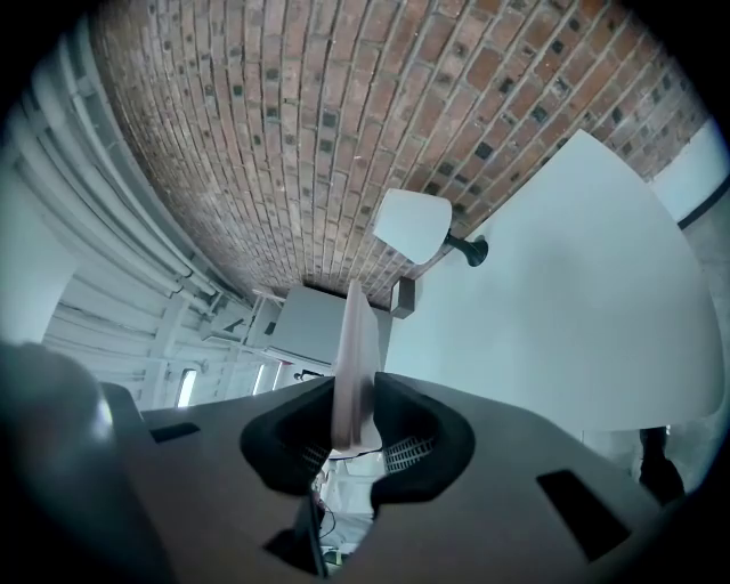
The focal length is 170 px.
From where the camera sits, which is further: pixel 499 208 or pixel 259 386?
pixel 259 386

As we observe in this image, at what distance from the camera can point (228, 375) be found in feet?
9.080

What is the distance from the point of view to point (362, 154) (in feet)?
1.404

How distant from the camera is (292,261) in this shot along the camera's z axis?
1.097 metres

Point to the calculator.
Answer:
(355, 348)

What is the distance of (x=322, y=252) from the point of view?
0.935m

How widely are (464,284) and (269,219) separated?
2.970ft

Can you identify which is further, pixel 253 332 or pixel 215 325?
pixel 215 325

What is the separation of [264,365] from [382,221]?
5.126 metres

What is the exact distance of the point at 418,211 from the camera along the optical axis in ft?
1.353

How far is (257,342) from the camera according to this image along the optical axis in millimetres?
1690

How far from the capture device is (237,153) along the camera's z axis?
443 millimetres

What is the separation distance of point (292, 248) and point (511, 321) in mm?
1035

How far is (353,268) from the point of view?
101.8 centimetres

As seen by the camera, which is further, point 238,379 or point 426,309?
point 238,379

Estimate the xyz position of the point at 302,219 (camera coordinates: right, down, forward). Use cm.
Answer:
(-27.5, -31.5, 72.7)

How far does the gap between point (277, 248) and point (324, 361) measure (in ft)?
2.588

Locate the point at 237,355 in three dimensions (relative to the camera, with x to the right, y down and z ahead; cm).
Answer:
(-258.7, 136.2, 296.6)
